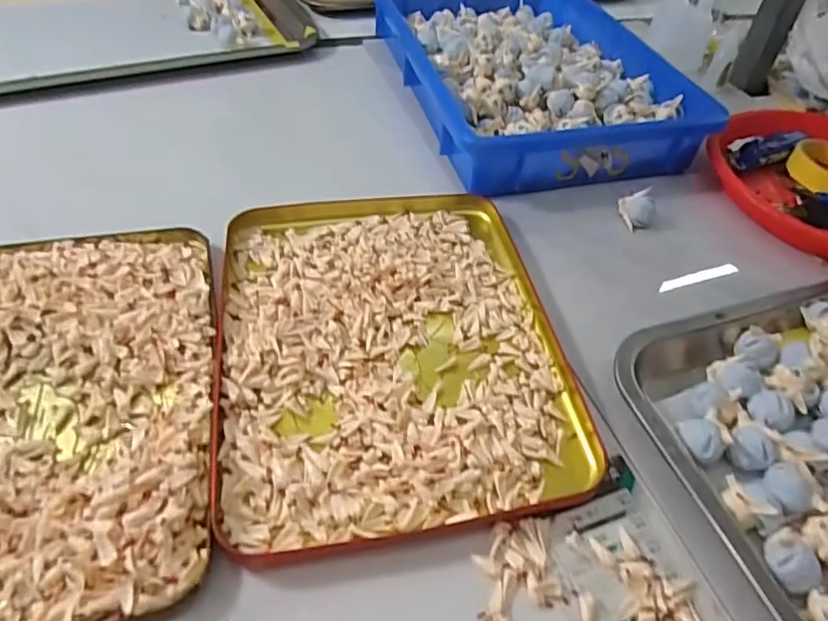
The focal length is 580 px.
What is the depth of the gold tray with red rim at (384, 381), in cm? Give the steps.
Edge pixels: (211, 453), (606, 453)
True size ≈ 25.1 cm
Size in pixels = 606 − 211 = 395 px
Distance = focal length × true size ÷ size in pixels = 580 × 25.1 ÷ 395 = 36.9 cm
